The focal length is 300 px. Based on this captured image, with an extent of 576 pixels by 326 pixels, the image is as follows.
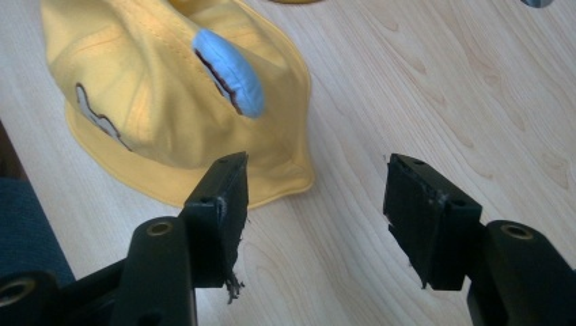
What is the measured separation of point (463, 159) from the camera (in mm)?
278

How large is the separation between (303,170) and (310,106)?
7.2 cm

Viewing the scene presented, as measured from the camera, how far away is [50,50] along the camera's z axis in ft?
0.590

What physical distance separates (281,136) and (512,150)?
242 millimetres

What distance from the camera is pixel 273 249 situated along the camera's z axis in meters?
0.247

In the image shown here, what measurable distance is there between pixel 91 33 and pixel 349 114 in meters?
0.201

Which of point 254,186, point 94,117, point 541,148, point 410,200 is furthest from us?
point 541,148

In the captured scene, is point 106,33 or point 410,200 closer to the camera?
point 410,200

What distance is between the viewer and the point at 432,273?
7.5 cm

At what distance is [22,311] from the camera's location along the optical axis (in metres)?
0.049

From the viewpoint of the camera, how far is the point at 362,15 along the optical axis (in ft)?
0.949

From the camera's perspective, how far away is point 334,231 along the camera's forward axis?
255mm

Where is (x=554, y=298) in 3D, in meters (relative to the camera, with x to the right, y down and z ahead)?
(0.045, 0.023, 0.049)

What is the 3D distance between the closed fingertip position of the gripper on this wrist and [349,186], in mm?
158

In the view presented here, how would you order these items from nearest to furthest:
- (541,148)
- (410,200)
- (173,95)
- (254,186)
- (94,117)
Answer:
(410,200)
(173,95)
(94,117)
(254,186)
(541,148)

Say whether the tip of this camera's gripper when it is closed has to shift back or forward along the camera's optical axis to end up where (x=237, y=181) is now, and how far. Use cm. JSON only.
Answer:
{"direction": "back", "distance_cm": 2.3}

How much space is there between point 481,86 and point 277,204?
233mm

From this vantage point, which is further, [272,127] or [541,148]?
[541,148]

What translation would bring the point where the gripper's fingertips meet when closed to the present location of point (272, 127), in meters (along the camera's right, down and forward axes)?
(-0.018, -0.028, 0.070)

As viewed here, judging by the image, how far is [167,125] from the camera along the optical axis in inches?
6.00

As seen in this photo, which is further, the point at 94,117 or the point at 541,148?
the point at 541,148

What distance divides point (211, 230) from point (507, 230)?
0.069 m

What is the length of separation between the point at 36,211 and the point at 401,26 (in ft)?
1.304

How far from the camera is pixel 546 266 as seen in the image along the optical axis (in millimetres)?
56

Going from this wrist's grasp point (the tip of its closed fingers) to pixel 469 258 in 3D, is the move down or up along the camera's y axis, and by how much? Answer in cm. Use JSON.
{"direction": "down", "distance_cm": 1.7}

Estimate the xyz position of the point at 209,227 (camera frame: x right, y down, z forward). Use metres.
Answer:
(-0.019, 0.016, 0.073)

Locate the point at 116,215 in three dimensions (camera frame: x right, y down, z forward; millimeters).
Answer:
(-140, 43, 239)
